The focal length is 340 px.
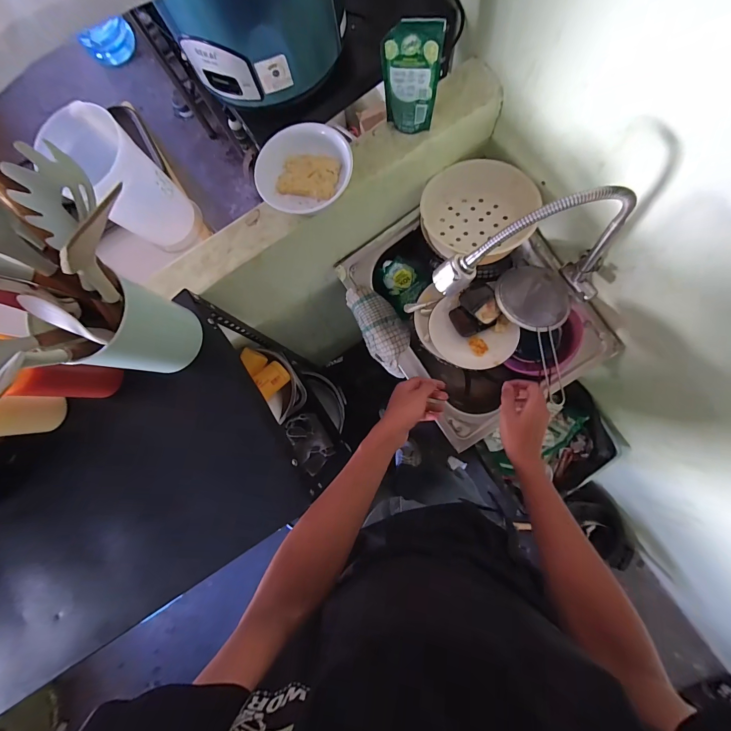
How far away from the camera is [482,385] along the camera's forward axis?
812mm

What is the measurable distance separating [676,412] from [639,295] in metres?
0.312

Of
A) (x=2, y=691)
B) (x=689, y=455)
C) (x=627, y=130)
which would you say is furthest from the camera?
(x=689, y=455)

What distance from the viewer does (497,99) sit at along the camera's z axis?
22.96 inches

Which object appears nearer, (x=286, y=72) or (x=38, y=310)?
(x=38, y=310)

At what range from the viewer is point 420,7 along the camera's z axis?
593 mm

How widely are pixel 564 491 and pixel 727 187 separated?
77.3 centimetres

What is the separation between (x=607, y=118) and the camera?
456mm

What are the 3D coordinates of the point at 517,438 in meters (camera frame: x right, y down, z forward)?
(0.242, 0.115, 0.537)

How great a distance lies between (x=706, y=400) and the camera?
62.0 centimetres

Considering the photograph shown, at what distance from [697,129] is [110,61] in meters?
2.630

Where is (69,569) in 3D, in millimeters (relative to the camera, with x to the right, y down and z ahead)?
(-453, 312, 516)

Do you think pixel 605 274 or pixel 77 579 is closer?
pixel 77 579

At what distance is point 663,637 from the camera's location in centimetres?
133.2

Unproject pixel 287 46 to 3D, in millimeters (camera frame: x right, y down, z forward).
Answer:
(-114, -465, 492)

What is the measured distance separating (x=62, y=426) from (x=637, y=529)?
167.1cm

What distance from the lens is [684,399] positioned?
26.23 inches

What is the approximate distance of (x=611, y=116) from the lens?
45.0 cm

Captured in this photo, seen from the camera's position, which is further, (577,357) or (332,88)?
(577,357)

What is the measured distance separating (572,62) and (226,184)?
1648 mm

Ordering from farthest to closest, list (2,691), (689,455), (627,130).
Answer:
(689,455)
(2,691)
(627,130)

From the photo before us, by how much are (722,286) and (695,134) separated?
0.651ft

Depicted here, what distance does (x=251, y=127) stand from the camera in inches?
22.60
